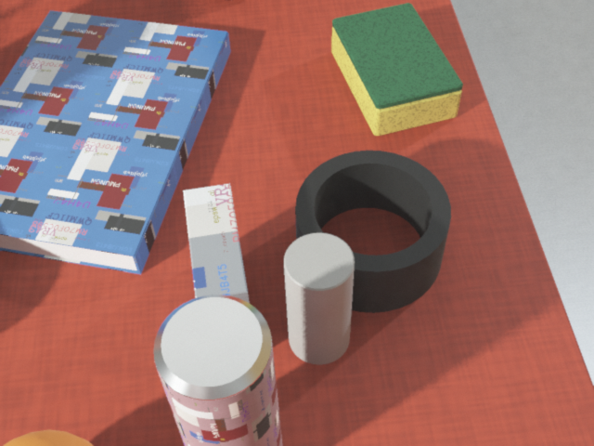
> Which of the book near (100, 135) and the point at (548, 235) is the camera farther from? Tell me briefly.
Probably the point at (548, 235).
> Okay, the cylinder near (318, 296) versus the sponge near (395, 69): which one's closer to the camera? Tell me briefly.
The closer one is the cylinder.
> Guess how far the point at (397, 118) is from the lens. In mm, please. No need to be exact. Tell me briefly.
590 millimetres or so.
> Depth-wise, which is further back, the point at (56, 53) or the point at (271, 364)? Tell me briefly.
It's the point at (56, 53).
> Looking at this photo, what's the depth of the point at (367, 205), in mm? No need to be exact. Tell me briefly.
Its depth is about 556 millimetres.
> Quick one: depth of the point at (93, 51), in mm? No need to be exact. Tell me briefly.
Maybe 639 millimetres.
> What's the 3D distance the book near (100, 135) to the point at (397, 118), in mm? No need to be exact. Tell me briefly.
Close to 225 millimetres.
